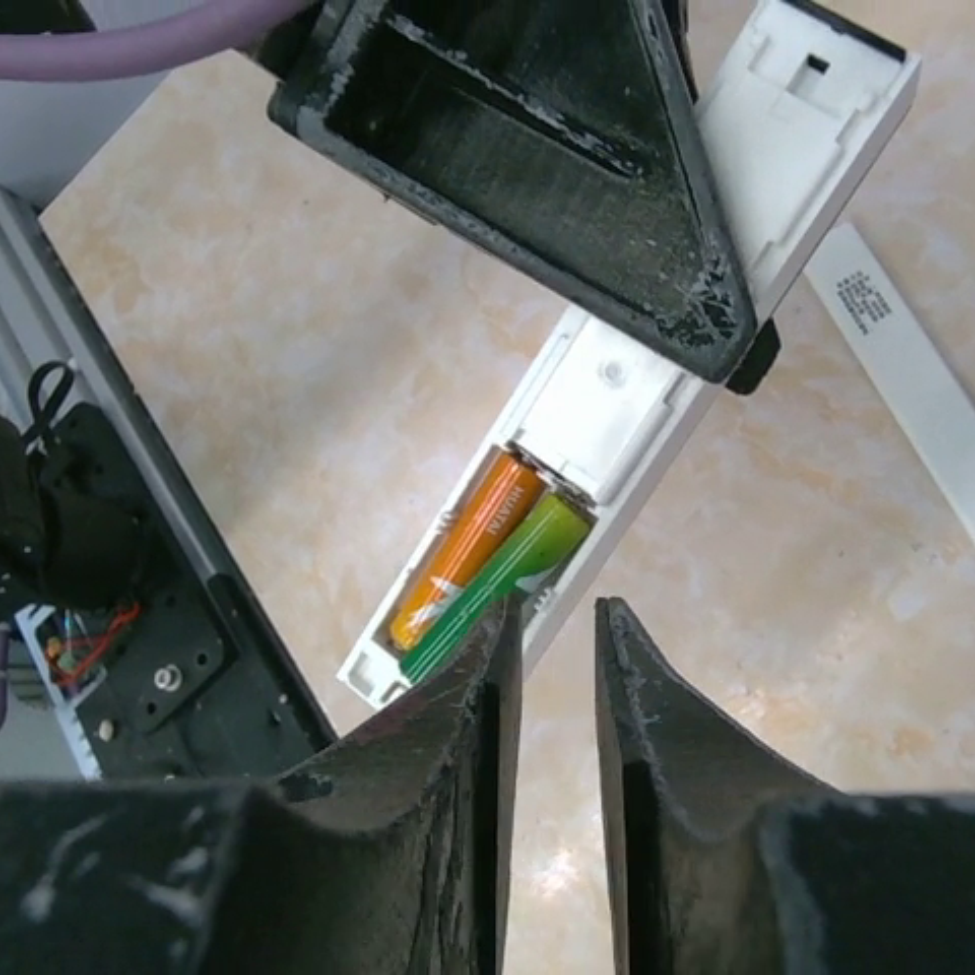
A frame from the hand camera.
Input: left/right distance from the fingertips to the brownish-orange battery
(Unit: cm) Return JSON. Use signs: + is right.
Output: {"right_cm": -1.0}
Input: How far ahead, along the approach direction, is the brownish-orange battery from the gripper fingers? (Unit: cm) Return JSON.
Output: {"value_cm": 2.3}
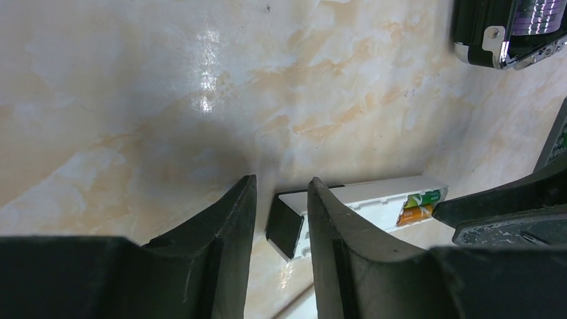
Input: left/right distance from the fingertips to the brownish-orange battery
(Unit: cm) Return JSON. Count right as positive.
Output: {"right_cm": 9.5}
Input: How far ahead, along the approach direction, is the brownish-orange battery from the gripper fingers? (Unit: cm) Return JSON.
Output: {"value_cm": 2.2}
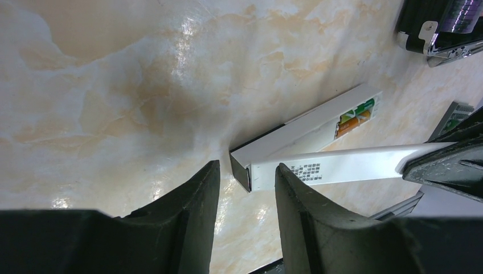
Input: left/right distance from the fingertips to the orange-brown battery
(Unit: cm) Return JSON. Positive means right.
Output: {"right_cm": 10.8}
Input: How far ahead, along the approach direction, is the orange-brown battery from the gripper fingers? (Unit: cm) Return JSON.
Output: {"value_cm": 7.8}
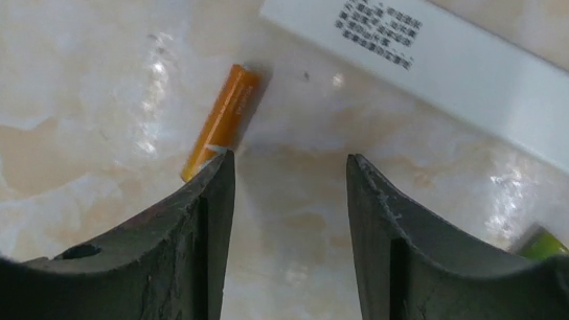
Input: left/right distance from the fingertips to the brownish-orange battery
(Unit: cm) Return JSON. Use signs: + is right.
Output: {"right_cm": -1.9}
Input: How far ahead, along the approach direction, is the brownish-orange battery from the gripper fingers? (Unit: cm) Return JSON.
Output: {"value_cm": 1.5}
